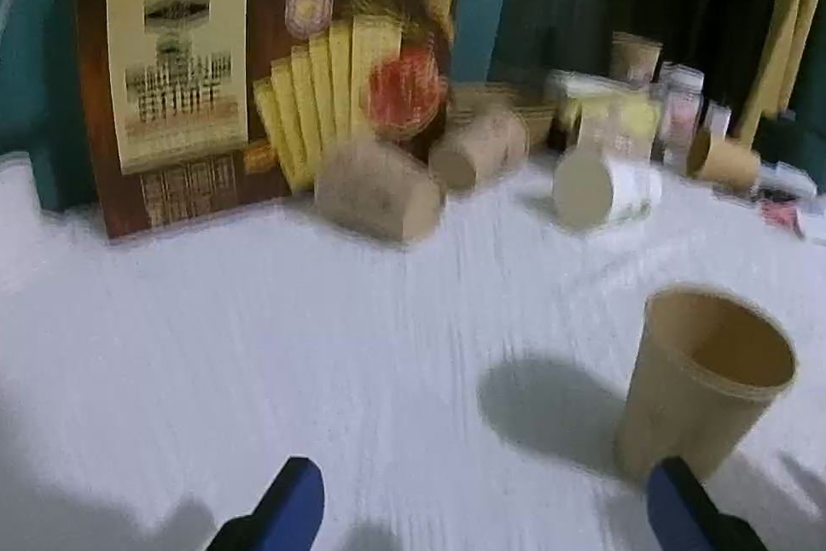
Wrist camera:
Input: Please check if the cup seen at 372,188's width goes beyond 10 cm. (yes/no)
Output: no
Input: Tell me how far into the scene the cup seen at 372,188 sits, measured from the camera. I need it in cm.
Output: roughly 36.8 cm
